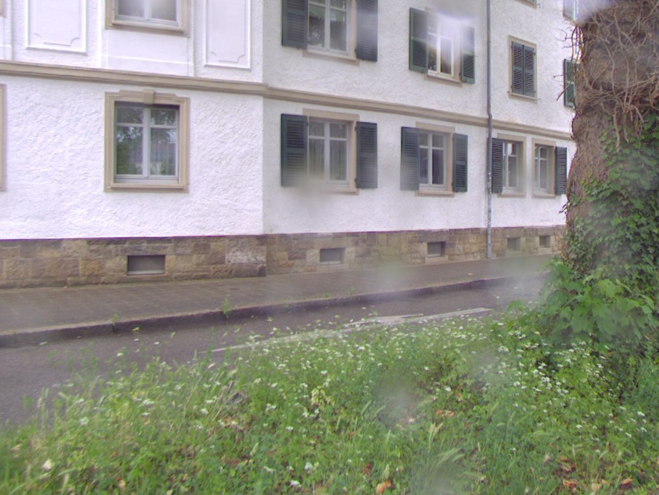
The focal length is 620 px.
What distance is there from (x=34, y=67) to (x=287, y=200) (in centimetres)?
531

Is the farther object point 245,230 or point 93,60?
point 245,230

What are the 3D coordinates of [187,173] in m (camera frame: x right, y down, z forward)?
(-2.78, -1.41, 12.38)

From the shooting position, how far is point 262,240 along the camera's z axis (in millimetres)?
12879

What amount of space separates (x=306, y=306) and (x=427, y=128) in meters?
7.46

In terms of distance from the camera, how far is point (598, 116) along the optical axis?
475 cm

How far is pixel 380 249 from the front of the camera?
14819 millimetres

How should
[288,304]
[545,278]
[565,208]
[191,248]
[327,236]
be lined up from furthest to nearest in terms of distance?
[327,236]
[191,248]
[288,304]
[565,208]
[545,278]

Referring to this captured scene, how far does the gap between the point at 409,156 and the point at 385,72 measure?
209 cm

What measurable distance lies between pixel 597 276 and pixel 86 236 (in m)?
9.74

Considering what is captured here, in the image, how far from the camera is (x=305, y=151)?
13639 millimetres

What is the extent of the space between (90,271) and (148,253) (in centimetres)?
105

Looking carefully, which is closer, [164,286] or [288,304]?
[288,304]

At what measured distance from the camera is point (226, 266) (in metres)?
12.7

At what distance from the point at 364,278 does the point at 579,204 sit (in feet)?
26.1

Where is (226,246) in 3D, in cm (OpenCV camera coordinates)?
(-204, -4, 1267)

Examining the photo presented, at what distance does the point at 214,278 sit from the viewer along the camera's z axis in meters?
12.6

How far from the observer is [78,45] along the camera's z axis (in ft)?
38.1

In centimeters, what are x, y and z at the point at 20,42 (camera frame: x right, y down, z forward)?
(-549, -352, 1129)

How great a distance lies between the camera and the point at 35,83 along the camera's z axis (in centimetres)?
1140

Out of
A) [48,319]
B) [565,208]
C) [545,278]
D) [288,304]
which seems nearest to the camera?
[545,278]

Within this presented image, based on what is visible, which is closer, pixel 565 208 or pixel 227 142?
pixel 565 208

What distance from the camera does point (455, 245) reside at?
16427mm
